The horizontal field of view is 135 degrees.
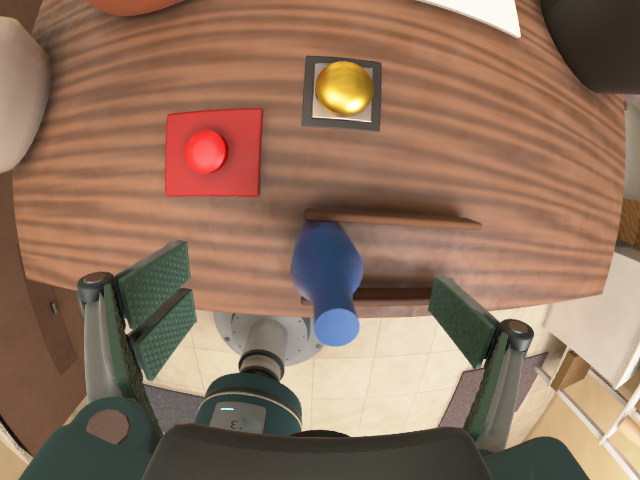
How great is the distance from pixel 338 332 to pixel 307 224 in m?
0.17

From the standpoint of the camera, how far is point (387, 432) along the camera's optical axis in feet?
4.93

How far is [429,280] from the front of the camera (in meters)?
0.36

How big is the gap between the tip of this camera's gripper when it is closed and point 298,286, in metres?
0.05

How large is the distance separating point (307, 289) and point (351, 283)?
33mm

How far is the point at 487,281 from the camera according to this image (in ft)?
1.21

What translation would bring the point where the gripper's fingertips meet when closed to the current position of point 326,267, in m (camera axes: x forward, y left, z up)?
(0.025, -0.010, 0.013)

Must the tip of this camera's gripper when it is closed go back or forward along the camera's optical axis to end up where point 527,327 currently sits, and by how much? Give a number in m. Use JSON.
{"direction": "back", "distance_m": 0.071}

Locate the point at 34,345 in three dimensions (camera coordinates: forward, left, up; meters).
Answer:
(0.757, 1.466, -0.542)

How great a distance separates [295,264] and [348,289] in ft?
0.20

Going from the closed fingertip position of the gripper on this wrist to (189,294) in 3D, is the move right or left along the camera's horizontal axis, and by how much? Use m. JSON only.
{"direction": "left", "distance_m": 0.082}

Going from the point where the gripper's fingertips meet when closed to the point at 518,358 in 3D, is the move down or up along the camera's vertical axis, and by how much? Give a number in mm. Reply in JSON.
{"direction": "down", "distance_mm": 19}

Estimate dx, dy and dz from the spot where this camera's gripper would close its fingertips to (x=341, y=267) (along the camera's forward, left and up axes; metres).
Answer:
(0.027, -0.021, 0.013)

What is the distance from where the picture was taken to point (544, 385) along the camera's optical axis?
1551 millimetres

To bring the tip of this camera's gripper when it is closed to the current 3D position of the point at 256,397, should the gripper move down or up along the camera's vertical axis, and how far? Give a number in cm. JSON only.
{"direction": "down", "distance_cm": 34.8}

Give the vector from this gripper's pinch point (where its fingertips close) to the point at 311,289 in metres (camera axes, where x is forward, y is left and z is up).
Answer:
(0.014, 0.001, -0.001)

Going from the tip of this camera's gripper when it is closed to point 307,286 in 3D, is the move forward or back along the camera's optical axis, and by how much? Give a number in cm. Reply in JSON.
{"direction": "forward", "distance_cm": 2.7}

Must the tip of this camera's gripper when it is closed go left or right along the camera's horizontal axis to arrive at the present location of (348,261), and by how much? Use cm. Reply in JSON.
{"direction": "right", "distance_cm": 2.7}

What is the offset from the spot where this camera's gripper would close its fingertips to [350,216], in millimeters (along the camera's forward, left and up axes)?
(114, -38, 58)

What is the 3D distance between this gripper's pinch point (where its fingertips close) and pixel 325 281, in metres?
0.01
